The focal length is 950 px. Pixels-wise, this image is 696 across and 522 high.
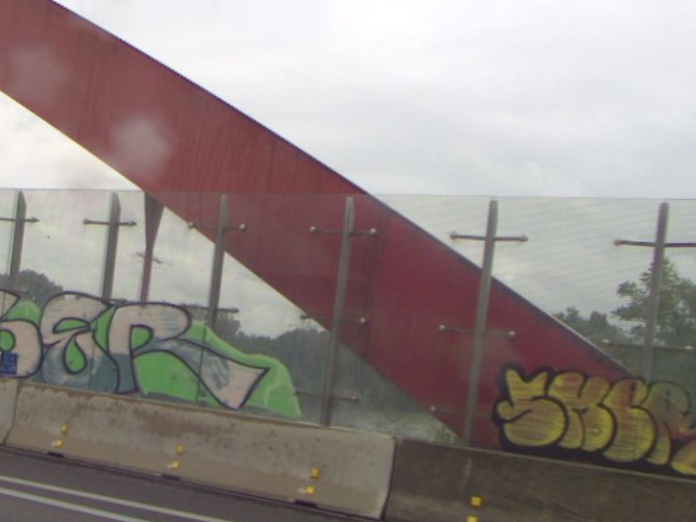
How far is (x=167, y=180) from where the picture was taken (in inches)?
618

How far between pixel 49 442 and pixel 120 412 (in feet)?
4.21

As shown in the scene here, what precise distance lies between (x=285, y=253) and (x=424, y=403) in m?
3.06

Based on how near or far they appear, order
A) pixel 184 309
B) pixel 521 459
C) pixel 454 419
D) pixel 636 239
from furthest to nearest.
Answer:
pixel 184 309, pixel 454 419, pixel 636 239, pixel 521 459

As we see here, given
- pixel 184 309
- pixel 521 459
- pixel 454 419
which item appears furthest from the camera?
pixel 184 309

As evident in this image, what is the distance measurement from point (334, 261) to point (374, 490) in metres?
3.73

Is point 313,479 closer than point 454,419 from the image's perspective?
Yes

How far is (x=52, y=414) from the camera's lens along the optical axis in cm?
1376

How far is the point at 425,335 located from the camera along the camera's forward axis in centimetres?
1388

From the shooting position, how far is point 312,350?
45.3ft

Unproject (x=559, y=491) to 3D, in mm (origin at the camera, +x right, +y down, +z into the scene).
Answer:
(2351, 2545, 11406)

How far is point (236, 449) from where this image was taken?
500 inches

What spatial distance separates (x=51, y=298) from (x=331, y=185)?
4930mm

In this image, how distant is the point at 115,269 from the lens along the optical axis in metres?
15.2

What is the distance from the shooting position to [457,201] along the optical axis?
13.5 metres

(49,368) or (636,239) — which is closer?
(636,239)

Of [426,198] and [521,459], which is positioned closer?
[521,459]

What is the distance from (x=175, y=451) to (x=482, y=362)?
425 centimetres

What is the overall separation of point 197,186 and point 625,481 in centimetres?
773

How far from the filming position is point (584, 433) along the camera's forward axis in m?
12.5

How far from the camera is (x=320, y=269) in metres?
14.5

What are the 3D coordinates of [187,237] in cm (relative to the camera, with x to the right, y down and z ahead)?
(-245, -37, 1462)

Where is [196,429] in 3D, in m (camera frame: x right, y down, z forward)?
(-2.06, 2.22, 12.95)
